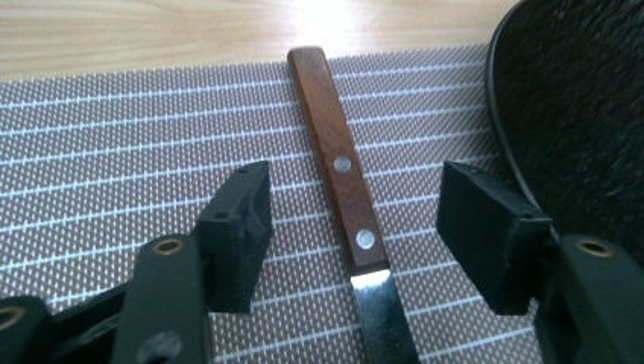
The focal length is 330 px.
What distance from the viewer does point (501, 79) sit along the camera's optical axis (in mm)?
128

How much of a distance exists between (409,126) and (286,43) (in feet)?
0.304

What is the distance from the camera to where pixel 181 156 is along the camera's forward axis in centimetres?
12.2

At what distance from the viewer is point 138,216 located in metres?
0.111

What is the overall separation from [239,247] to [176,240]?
13 mm

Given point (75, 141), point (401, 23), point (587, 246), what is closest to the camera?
point (587, 246)

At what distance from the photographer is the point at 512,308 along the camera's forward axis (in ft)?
0.235

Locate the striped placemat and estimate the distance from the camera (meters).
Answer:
(99, 152), 0.120 meters

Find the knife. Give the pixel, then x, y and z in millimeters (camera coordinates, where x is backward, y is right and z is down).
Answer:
(345, 205), at (-109, 8, 8)

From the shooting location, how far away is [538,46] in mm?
145

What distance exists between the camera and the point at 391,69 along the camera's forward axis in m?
0.154

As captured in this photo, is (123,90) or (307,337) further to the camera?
(123,90)

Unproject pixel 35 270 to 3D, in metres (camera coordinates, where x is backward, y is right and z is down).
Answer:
(-0.100, -0.087, 0.027)

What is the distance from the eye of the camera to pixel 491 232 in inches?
2.87

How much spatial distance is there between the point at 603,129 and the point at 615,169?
1.9 cm

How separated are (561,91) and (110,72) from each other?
0.696 ft

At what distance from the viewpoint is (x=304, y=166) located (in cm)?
12.6

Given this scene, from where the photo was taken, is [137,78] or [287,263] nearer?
[287,263]

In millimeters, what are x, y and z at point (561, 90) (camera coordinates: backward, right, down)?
(-141, 103, -40)
